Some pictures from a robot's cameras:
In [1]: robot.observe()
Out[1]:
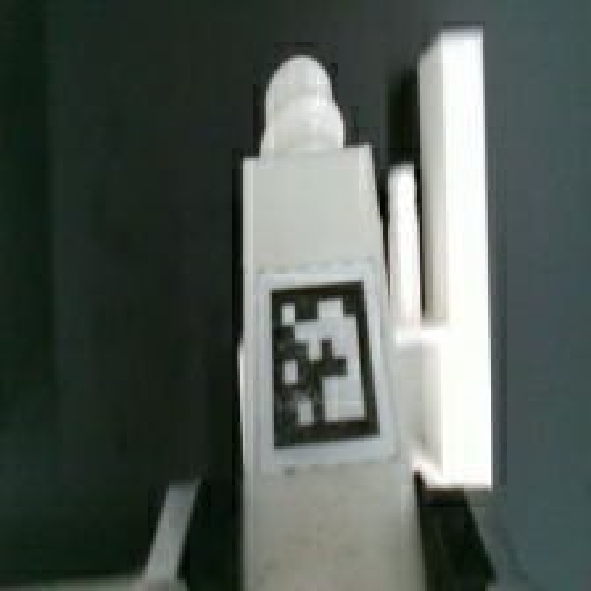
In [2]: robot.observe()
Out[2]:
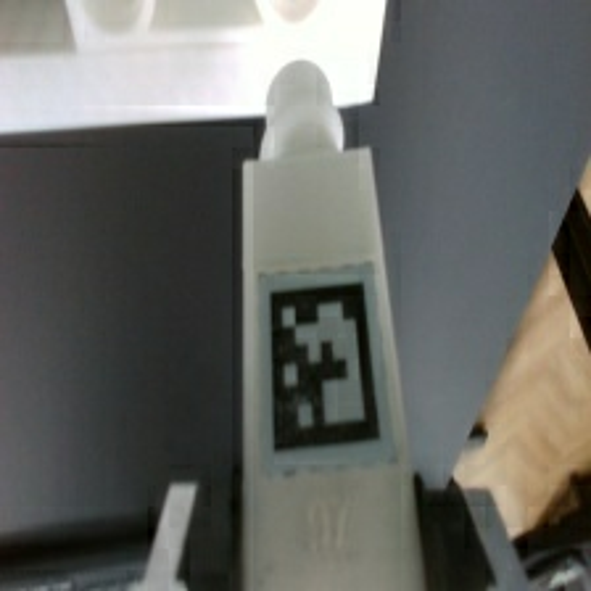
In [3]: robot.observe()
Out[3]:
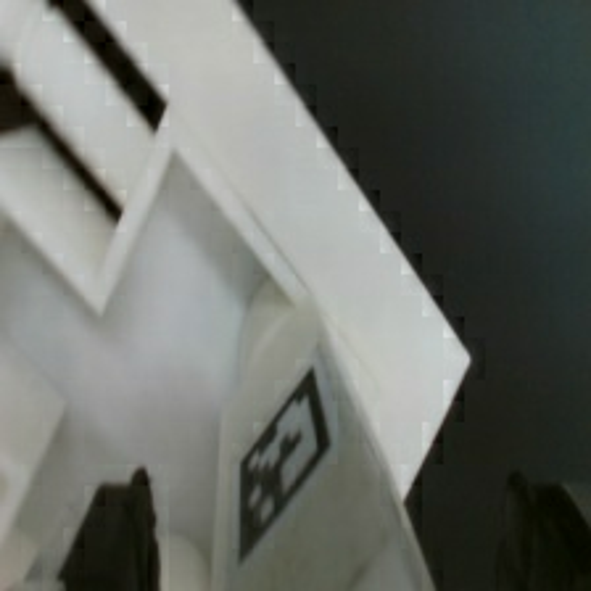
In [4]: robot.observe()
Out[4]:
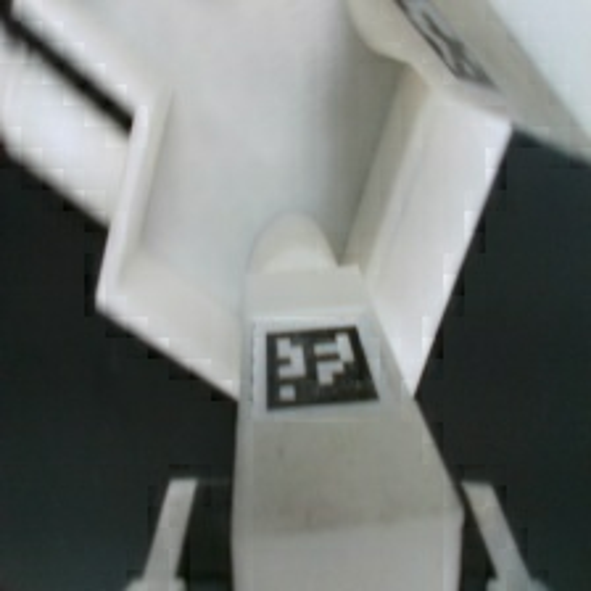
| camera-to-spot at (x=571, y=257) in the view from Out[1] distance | 0.24 metres |
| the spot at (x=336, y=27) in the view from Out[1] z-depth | 0.22 metres |
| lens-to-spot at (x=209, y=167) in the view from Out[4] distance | 0.14 metres |
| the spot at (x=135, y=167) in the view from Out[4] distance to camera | 0.11 metres |
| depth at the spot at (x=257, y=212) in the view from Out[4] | 0.14 metres |
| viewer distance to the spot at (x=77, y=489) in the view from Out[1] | 0.22 metres |
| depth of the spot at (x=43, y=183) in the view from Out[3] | 0.11 metres |
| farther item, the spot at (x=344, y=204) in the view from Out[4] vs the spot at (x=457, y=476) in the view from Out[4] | the spot at (x=457, y=476) in the view from Out[4] |
